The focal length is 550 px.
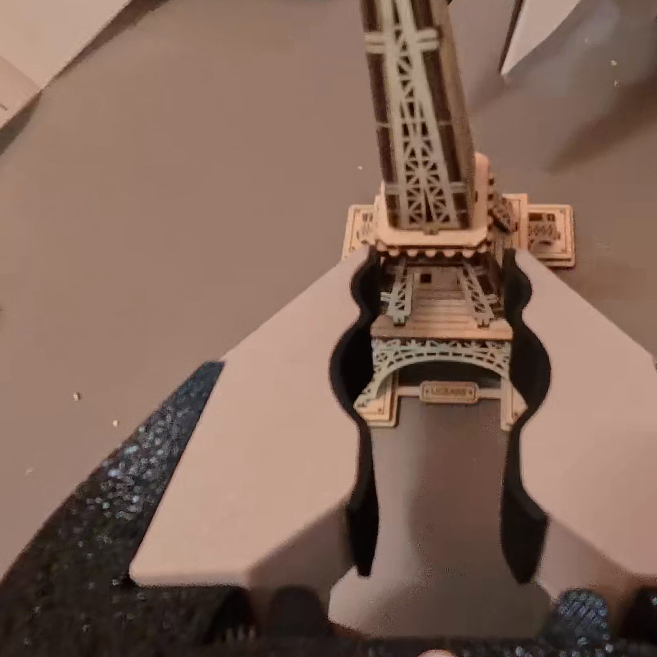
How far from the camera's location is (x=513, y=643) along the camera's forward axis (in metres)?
0.052

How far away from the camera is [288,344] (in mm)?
103

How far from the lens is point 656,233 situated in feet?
0.577

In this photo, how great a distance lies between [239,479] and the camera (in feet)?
0.260

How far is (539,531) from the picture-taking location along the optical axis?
0.066 meters

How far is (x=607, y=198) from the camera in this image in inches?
7.33

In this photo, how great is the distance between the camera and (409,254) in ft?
0.408
